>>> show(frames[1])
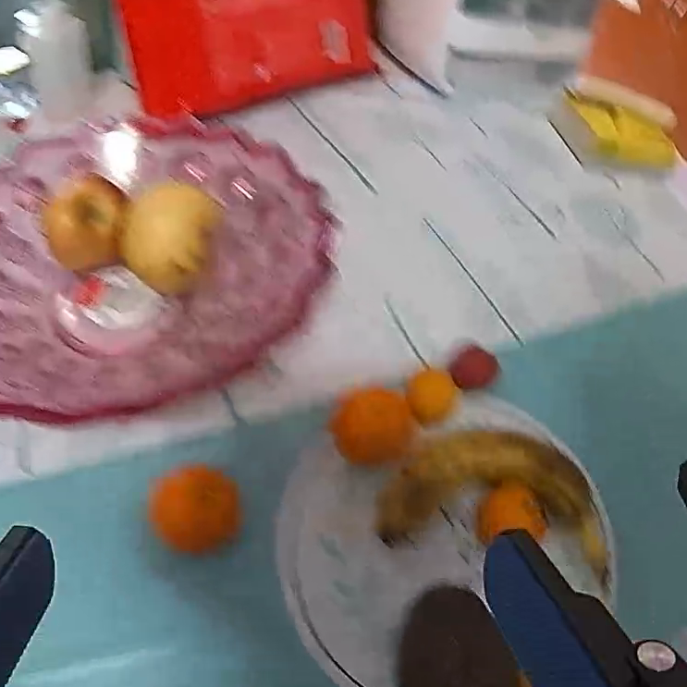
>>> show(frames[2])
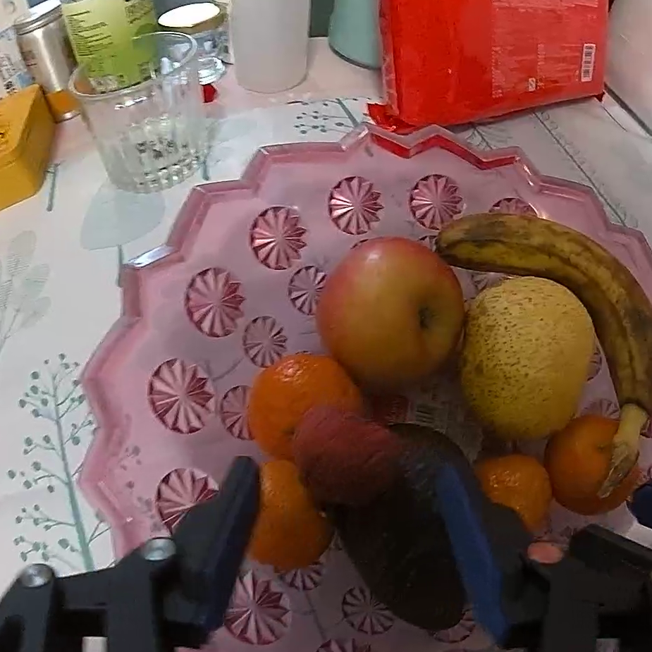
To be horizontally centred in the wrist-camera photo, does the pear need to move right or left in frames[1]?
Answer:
right
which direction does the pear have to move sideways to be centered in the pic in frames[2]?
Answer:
left
